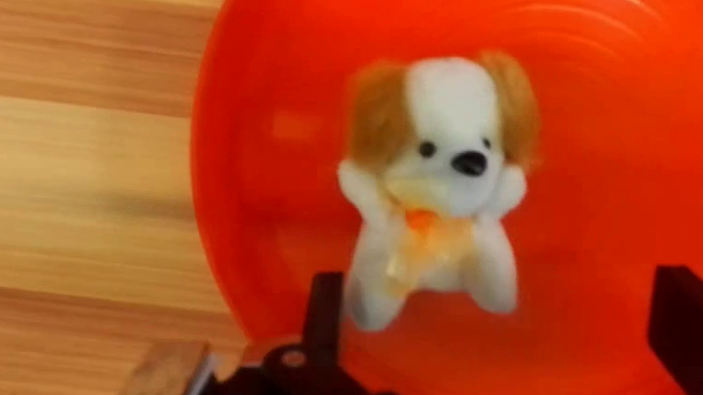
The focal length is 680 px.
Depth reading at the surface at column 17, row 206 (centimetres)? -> 21 centimeters
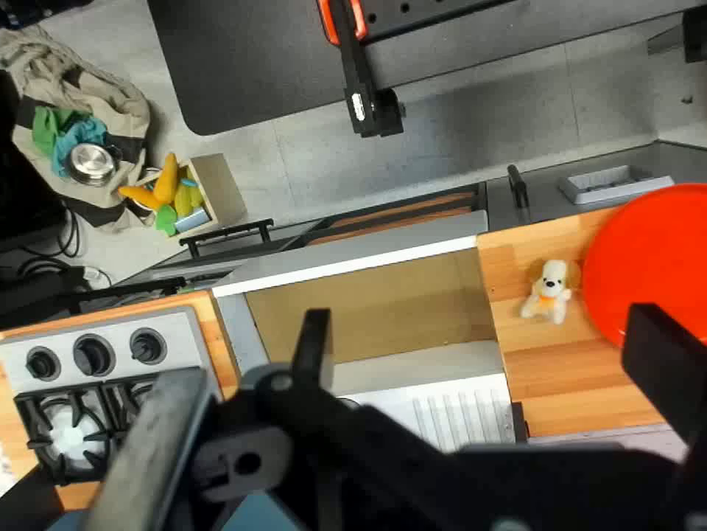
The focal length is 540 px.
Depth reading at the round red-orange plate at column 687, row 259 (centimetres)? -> 53 centimeters
